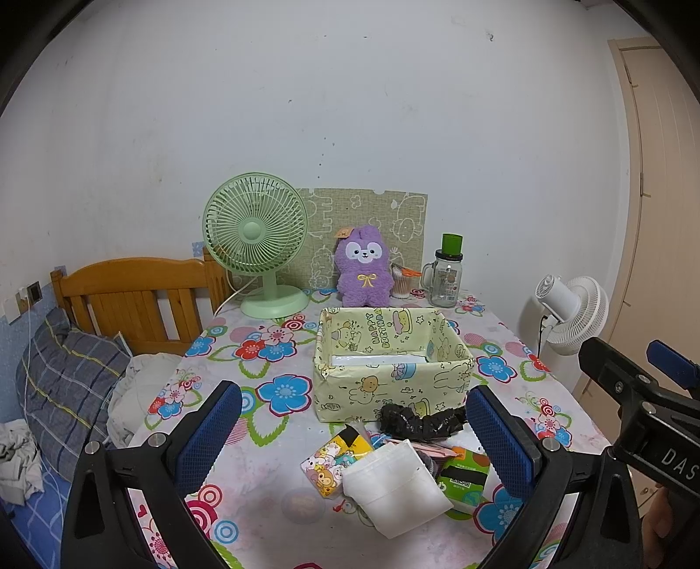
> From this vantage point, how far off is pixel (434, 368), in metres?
Approximately 0.299 m
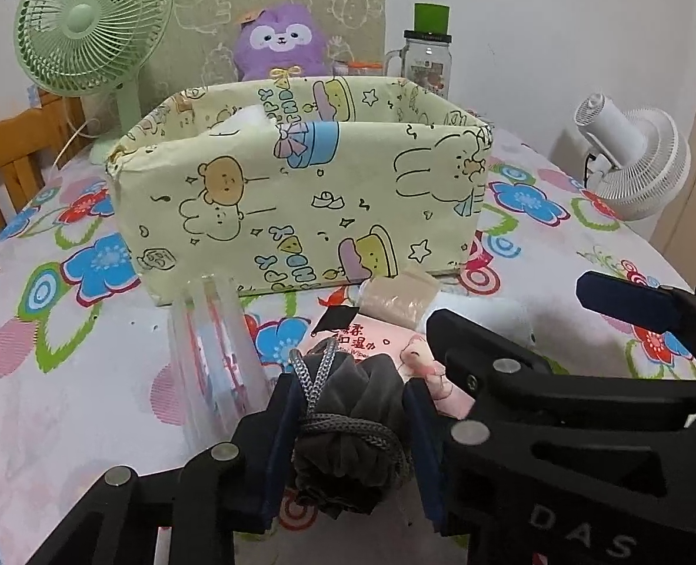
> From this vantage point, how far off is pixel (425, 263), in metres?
Approximately 0.210 m
